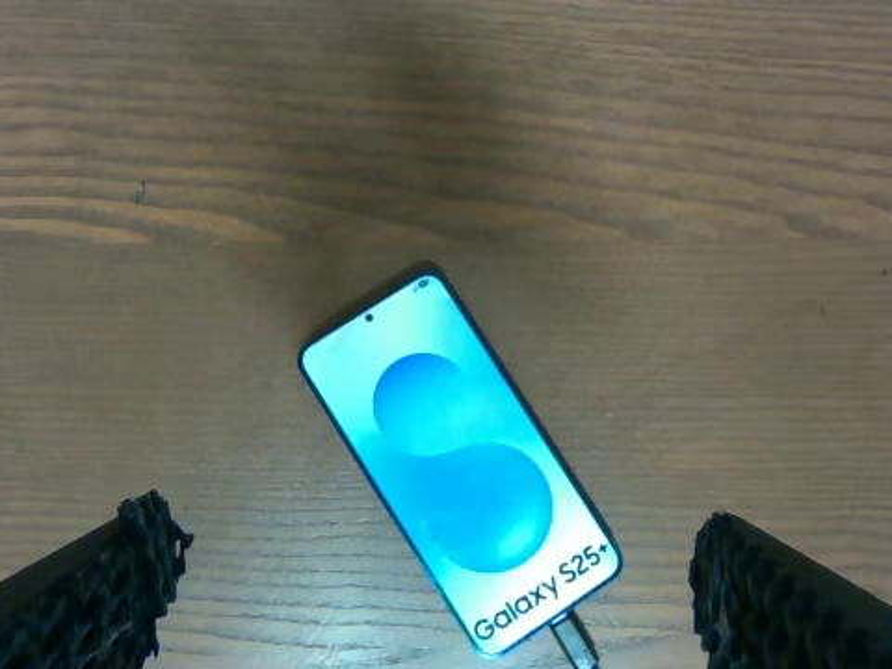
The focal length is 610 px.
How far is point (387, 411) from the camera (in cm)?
26.2
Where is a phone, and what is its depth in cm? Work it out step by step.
Pixel: (474, 484)
Endpoints: (385, 506), (532, 411)
Size in the image = √((532 - 385)² + (506 - 411)²) = 175 px
True size ≈ 7.5 cm
Distance = focal length × true size / size in the image = 610 × 7.5 / 175 = 26.1 cm
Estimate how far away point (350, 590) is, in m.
0.261
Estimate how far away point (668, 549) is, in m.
0.271
